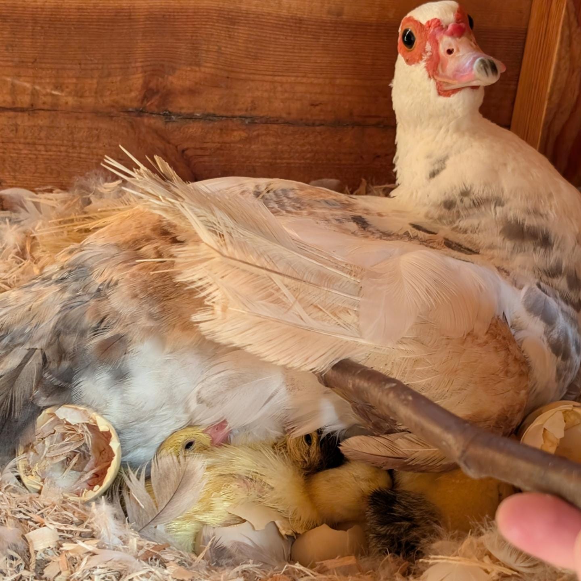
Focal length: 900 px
**Question:** Depth comparison between the surface at (204, 101) and the broken eggshell at (70, 453): which is farther?
Options: the surface at (204, 101) | the broken eggshell at (70, 453)
**Answer:** the surface at (204, 101)

**Question:** Report the depth value at the surface at (323, 70).
Options: 0.568 m | 1.146 m
**Answer:** 0.568 m

**Question:** What's the distance to the surface at (452, 21) from the camera position?
Options: 2.891 m | 1.571 m | 0.854 m | 0.464 m
**Answer:** 0.464 m

**Question:** depth of the surface at (554, 300)
Options: 0.290 m | 0.430 m
**Answer:** 0.430 m

**Question:** What's the length of the vector from the surface at (204, 101) to the broken eggshell at (70, 453)?
Options: 0.142 m | 0.248 m
**Answer:** 0.248 m

